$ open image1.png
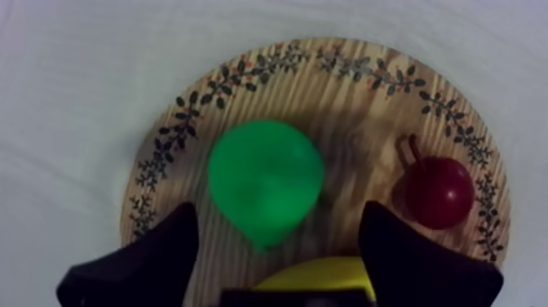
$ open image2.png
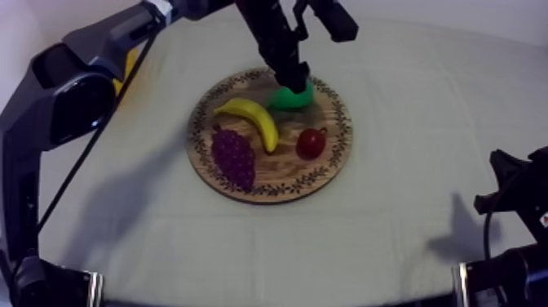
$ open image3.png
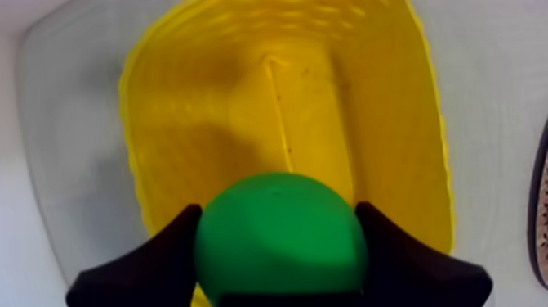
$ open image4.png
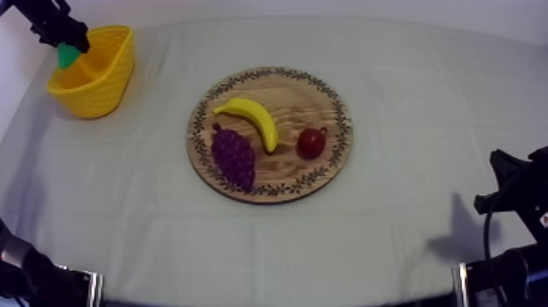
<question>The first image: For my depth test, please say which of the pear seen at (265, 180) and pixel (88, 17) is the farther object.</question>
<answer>Pixel (88, 17)</answer>
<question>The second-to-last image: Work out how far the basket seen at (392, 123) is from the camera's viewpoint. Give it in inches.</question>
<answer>8.4 in</answer>
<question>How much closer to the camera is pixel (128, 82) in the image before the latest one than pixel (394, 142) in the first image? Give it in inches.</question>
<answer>2.0 in</answer>
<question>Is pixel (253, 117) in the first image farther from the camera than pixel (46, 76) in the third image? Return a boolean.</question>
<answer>False</answer>
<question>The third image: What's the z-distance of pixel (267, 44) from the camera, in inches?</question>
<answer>9.8 in</answer>
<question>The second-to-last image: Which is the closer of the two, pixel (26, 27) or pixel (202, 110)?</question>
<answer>Pixel (202, 110)</answer>
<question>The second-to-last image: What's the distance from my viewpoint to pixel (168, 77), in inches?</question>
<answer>8.0 in</answer>
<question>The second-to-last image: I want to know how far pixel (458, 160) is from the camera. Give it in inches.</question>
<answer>10.7 in</answer>
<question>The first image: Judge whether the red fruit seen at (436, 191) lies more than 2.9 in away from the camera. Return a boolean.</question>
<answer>True</answer>
